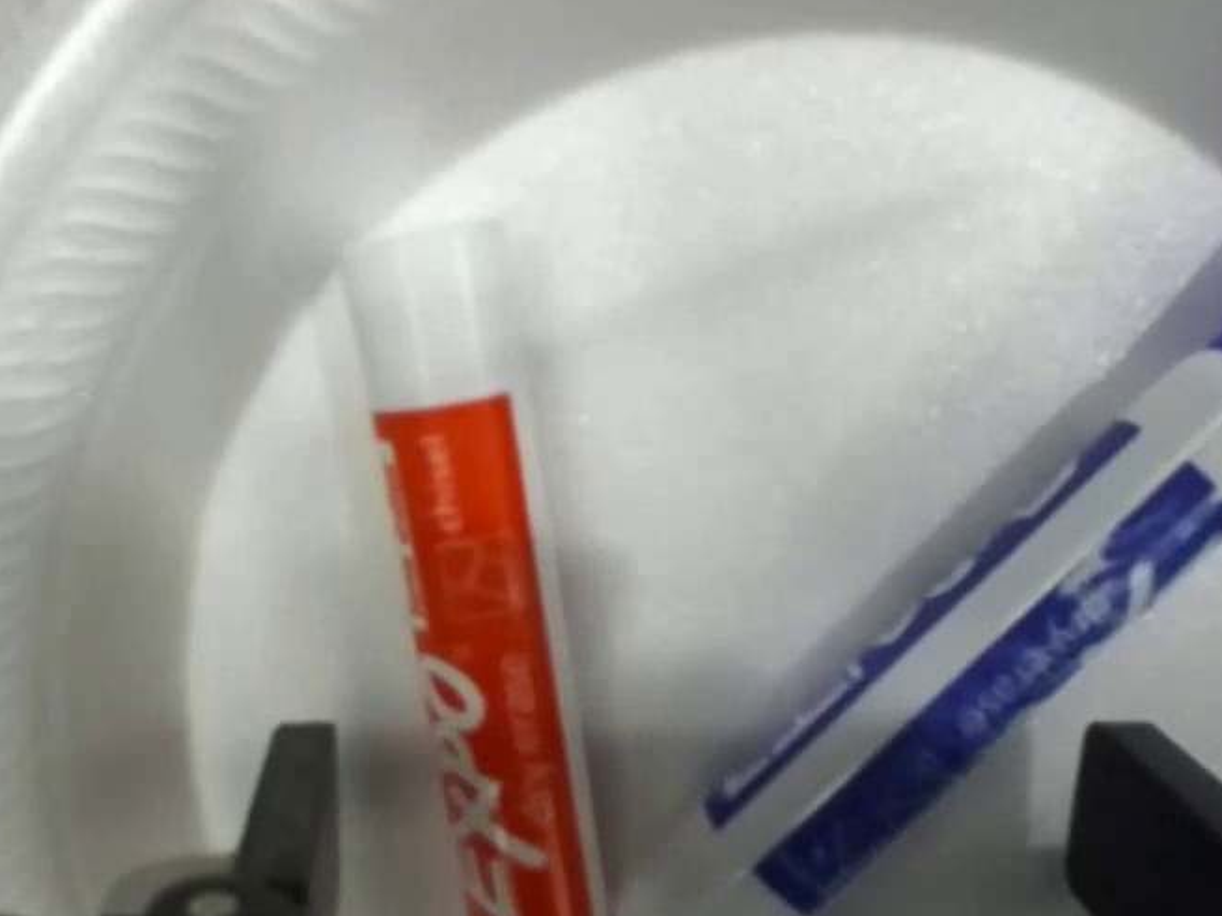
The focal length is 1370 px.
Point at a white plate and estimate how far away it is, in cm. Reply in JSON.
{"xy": [38, 443], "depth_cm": 15.5}
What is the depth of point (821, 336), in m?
0.161
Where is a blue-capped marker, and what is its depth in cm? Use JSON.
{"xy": [1025, 627], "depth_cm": 14.8}
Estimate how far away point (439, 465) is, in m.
0.147
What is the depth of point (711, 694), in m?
0.170
